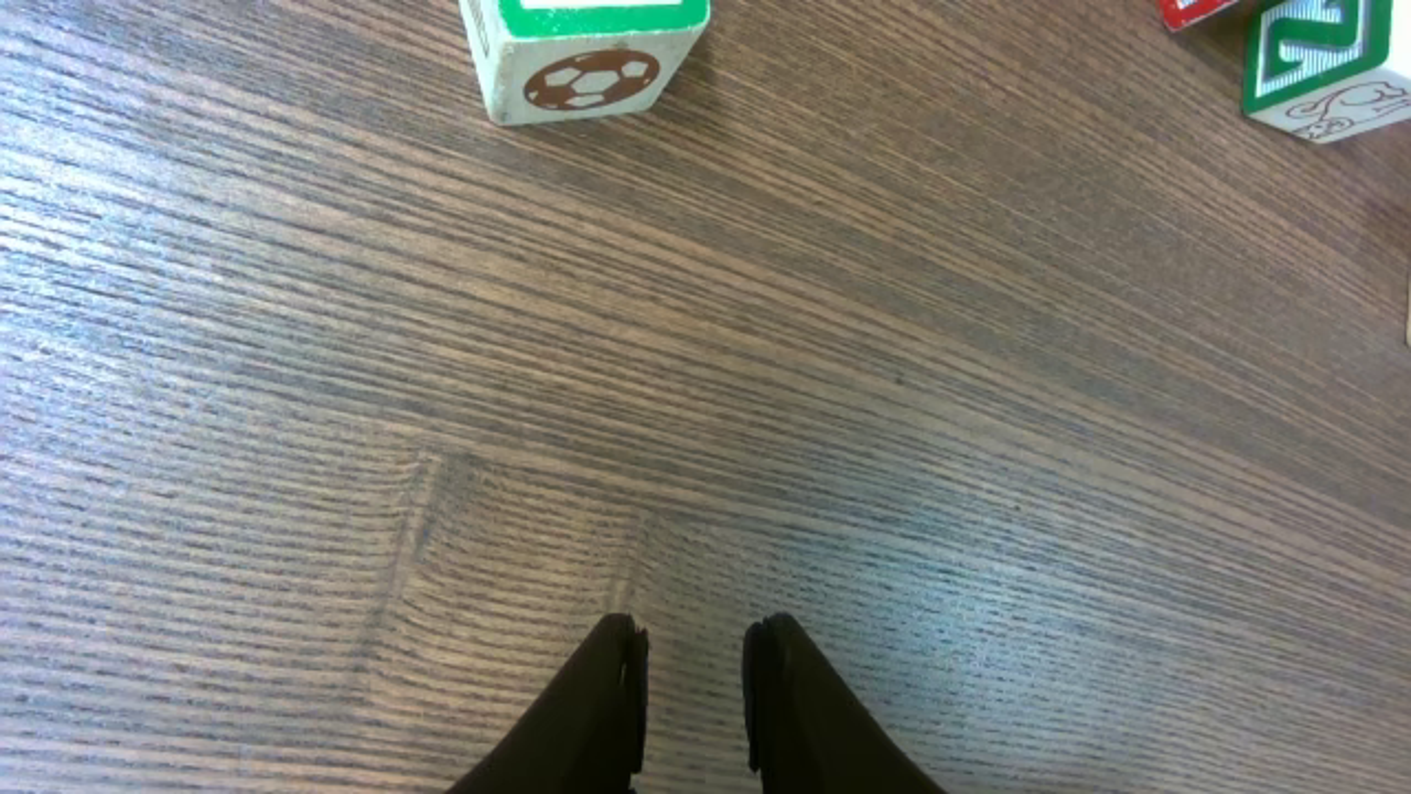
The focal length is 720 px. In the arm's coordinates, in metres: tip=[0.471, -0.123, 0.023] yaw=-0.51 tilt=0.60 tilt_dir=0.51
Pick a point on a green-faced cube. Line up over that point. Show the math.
Green-faced cube: at (580, 58)
Where the gripper would land: (635, 595)
Offset right in the image ≈ -0.015 m
Offset up in the image ≈ 0.083 m
Image right, in the arm's axes = (cos(yaw), sin(yaw)) = (cos(-0.51), sin(-0.51)) = (0.873, -0.488)
Image up, in the arm's axes = (-sin(yaw), cos(yaw)) = (0.488, 0.873)
Move = offset right * image right + offset up * image up = -0.015 * (0.873, -0.488) + 0.083 * (0.488, 0.873) = (0.027, 0.080) m
Target = tip + move = (0.471, -0.123) + (0.027, 0.080) = (0.498, -0.043) m
Length of the move = sqrt(0.027^2 + 0.080^2) = 0.084 m
Lined up to begin with (within 0.02 m)? 0.084 >= 0.02, so no
